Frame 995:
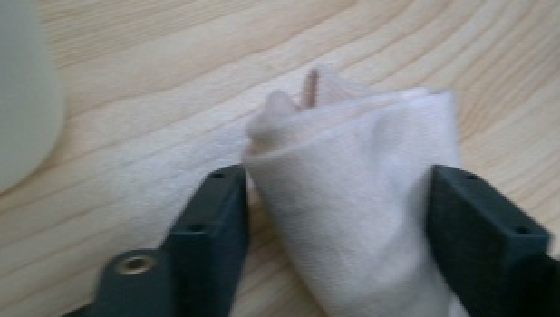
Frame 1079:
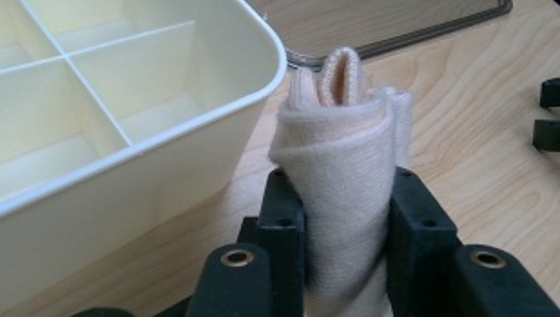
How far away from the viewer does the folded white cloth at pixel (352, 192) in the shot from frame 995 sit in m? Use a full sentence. The distance between the lens and the folded white cloth at pixel (352, 192) in the shot from frame 995 is 0.082 metres.
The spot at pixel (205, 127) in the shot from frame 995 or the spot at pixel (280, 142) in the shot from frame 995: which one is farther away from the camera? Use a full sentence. Checking the spot at pixel (205, 127) in the shot from frame 995 against the spot at pixel (280, 142) in the shot from frame 995, the farther from the camera turns out to be the spot at pixel (205, 127) in the shot from frame 995.
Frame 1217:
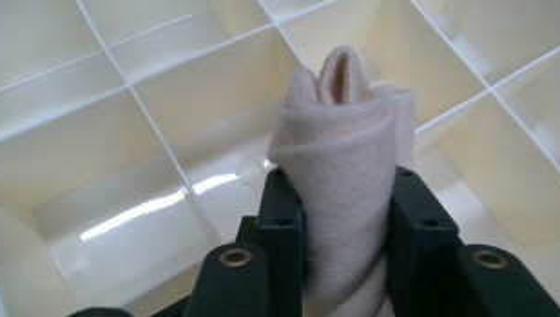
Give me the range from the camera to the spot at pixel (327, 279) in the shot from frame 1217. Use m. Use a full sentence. Seen from the camera, the spot at pixel (327, 279) in the shot from frame 1217 lies at a depth of 0.083 metres.
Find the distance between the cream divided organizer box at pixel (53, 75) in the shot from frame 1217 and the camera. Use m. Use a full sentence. The distance from the camera to the cream divided organizer box at pixel (53, 75) in the shot from frame 1217 is 0.183 metres.
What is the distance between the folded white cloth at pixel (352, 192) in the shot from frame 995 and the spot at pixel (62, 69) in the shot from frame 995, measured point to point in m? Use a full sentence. From the folded white cloth at pixel (352, 192) in the shot from frame 995 to the spot at pixel (62, 69) in the shot from frame 995 it is 0.094 metres.
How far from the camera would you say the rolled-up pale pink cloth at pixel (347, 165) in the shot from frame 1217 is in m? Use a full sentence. The rolled-up pale pink cloth at pixel (347, 165) in the shot from frame 1217 sits 0.080 metres from the camera.
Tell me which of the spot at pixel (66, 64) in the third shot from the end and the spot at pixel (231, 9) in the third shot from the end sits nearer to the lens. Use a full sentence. Looking at the spot at pixel (66, 64) in the third shot from the end and the spot at pixel (231, 9) in the third shot from the end, what sits nearer the lens is the spot at pixel (66, 64) in the third shot from the end.
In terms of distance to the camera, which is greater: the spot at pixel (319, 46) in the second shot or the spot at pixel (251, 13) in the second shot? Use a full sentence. Of the spot at pixel (319, 46) in the second shot and the spot at pixel (251, 13) in the second shot, the more remote from the camera is the spot at pixel (319, 46) in the second shot.
